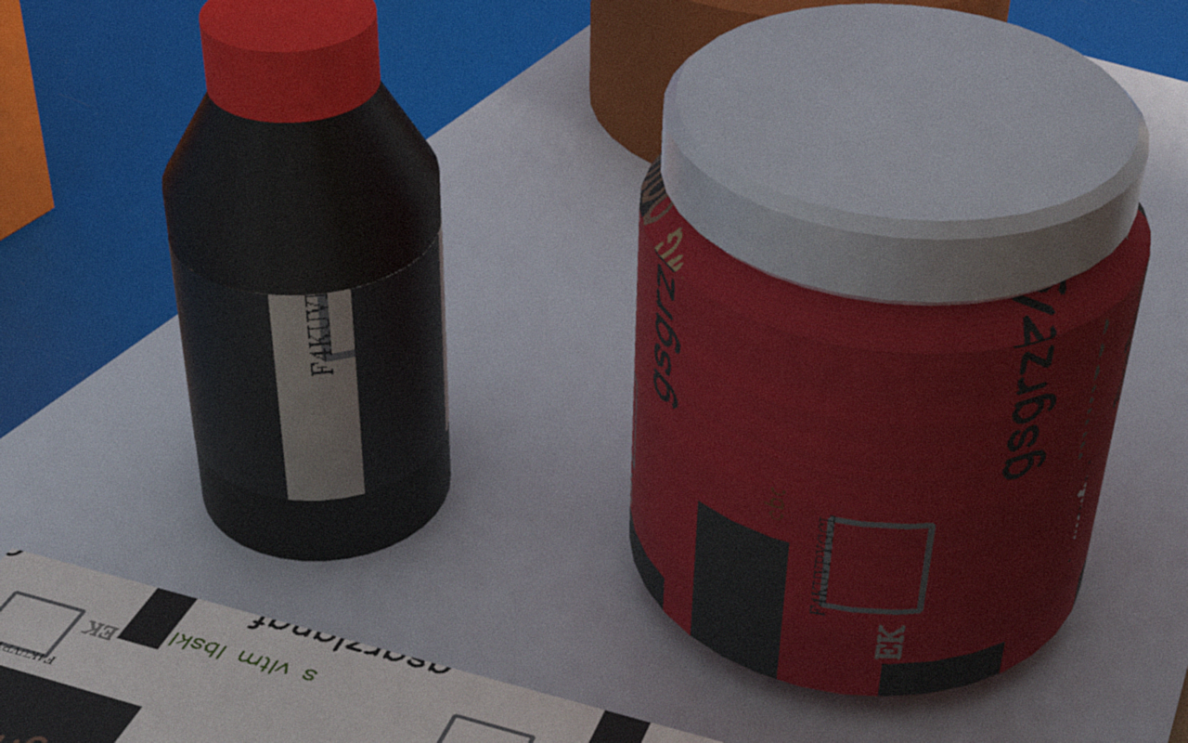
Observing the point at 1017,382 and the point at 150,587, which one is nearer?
the point at 1017,382

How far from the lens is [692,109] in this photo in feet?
1.035

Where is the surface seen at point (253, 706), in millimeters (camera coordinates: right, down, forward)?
(-54, 53, 311)

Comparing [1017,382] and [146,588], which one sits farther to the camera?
[146,588]

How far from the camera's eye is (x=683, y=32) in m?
0.471

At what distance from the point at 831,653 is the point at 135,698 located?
115mm

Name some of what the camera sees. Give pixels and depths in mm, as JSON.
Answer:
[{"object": "bottle", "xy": [309, 285], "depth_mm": 337}]

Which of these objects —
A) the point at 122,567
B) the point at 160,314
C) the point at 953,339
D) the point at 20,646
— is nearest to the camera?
the point at 953,339

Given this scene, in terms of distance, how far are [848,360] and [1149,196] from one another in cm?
21.9

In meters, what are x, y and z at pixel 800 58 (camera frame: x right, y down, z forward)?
(0.035, -0.053, 0.331)

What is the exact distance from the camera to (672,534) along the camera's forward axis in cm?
34.2

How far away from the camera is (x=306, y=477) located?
36.1 cm

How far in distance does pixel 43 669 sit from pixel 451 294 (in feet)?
0.515

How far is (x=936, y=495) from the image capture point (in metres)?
0.312

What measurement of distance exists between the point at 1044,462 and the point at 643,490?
0.072 meters

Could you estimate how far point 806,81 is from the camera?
0.324 meters

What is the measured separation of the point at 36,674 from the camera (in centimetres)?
31.6

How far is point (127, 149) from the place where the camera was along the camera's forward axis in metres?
1.766
